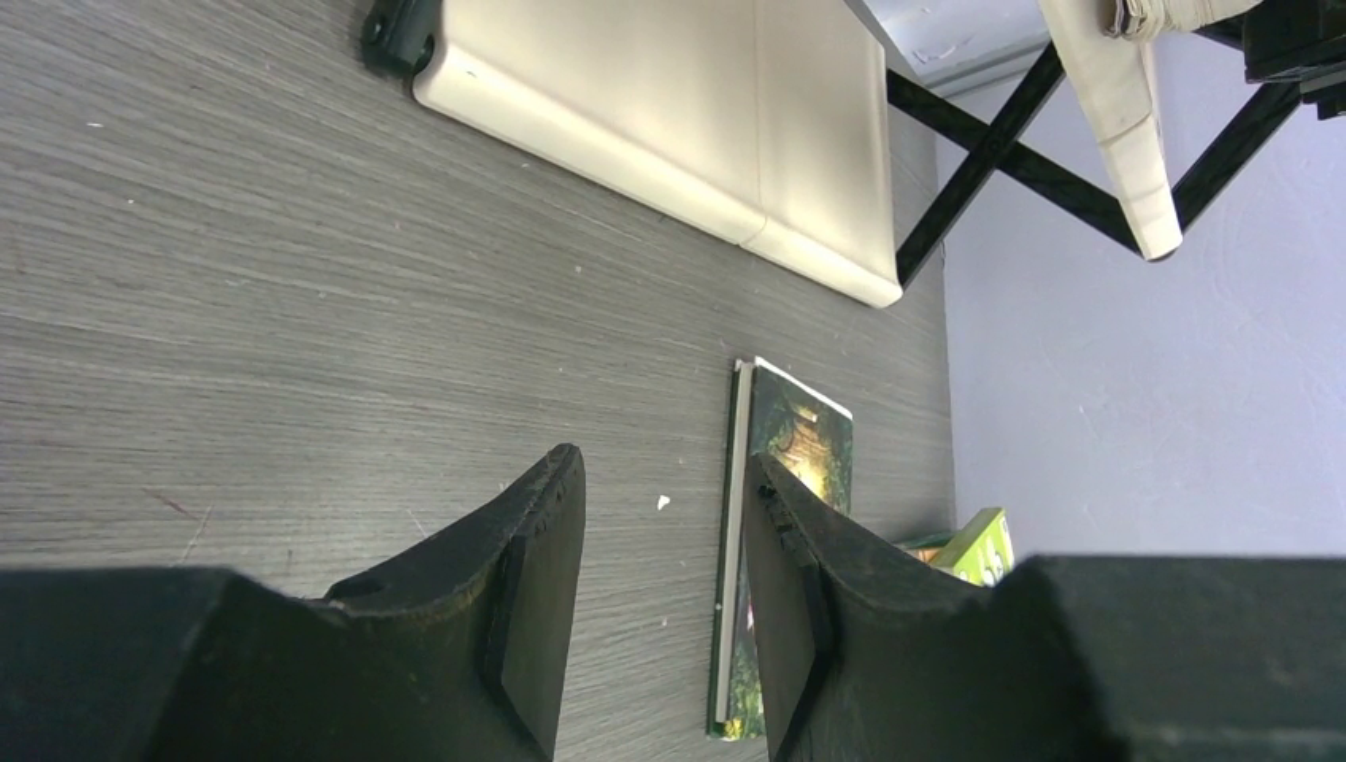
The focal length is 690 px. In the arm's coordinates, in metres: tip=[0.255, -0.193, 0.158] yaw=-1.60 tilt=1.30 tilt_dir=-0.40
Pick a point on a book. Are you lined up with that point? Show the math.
Book: pixel (788, 421)
Going straight down, the gripper lands at: (334, 498)
Gap right in the picture ≈ 0.282 m
Gap up in the picture ≈ 0.067 m
Picture right, in the arm's axes = (cos(yaw), sin(yaw)) = (cos(-1.60), sin(-1.60)) = (-0.029, -1.000)
Picture up, in the arm's axes = (-sin(yaw), cos(yaw)) = (1.000, -0.029)
Move = gap right × picture right + gap up × picture up = 0.282 × (-0.029, -1.000) + 0.067 × (1.000, -0.029) = (0.059, -0.284) m
Goal = tip + move = (0.255, -0.193) + (0.059, -0.284) = (0.314, -0.477) m
Distance to move = √(0.059² + (-0.284)²) = 0.290 m
Lined up (within 0.02 m)? 0.290 ≥ 0.02, so no
